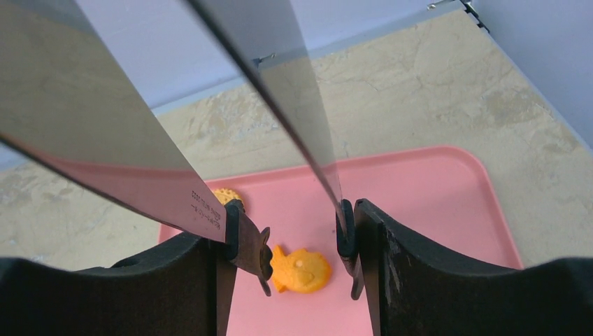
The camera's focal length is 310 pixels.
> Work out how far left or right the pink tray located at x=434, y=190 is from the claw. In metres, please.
0.120 metres right
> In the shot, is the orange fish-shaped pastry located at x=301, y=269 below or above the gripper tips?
below
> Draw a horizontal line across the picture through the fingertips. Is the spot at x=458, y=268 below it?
yes
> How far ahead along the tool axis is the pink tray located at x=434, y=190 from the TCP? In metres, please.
about 0.075 metres
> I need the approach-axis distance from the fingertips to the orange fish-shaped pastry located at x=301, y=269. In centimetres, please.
about 1.2 centimetres
